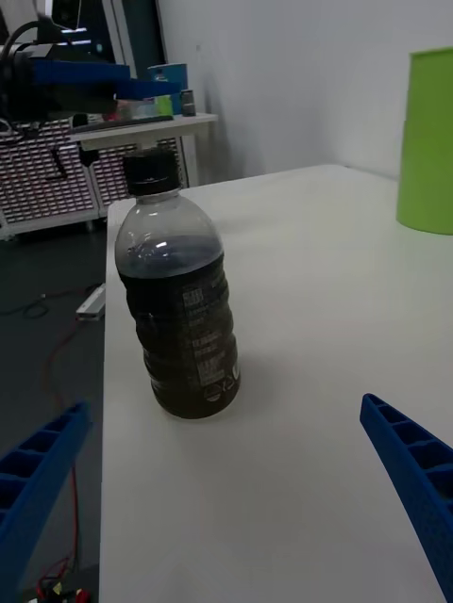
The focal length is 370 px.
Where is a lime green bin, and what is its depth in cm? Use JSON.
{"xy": [428, 141], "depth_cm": 48.3}
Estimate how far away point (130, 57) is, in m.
3.298
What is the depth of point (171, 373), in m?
0.248
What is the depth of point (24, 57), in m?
0.395
